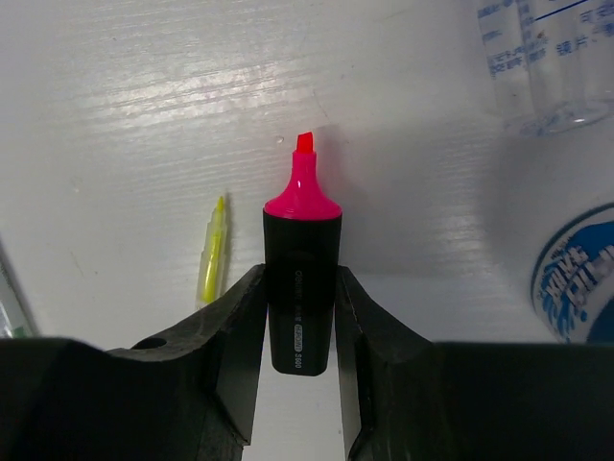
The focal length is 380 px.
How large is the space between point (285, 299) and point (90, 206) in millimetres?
90

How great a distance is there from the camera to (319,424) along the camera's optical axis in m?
0.188

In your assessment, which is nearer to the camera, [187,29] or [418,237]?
[187,29]

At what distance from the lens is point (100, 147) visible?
0.473 ft

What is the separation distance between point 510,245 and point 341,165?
0.073 m

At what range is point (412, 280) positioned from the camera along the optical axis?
15.4 centimetres

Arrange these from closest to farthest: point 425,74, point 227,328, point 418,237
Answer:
1. point 227,328
2. point 425,74
3. point 418,237

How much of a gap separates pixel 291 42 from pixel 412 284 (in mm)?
102

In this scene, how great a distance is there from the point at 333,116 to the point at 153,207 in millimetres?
80

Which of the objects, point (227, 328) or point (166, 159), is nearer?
point (227, 328)

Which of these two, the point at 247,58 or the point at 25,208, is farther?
the point at 25,208

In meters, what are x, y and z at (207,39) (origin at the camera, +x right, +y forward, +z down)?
(-0.037, 0.127, -0.064)

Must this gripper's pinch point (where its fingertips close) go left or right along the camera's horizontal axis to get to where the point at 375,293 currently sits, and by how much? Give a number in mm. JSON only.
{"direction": "right", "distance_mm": 31}

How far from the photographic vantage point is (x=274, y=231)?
13.0 cm

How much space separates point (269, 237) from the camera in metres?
0.133

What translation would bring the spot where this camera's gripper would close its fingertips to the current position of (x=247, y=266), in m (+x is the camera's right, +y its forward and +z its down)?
(-0.023, 0.009, -0.003)

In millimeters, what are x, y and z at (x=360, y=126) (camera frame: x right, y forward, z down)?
(16, 133, -36)

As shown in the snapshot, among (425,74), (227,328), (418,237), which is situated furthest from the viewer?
(418,237)

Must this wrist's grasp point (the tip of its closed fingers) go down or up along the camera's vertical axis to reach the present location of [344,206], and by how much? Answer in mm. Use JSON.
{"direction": "up", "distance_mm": 27}

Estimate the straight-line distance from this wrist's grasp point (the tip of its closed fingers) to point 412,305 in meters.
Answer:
0.049

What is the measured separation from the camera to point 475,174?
136 mm

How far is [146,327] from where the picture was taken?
175mm

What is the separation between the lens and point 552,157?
132mm

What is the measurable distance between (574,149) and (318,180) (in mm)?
90

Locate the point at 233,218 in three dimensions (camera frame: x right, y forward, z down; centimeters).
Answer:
(-3.3, 15.1, -0.4)

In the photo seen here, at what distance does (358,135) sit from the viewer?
0.442 feet

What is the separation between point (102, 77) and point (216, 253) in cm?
7.7
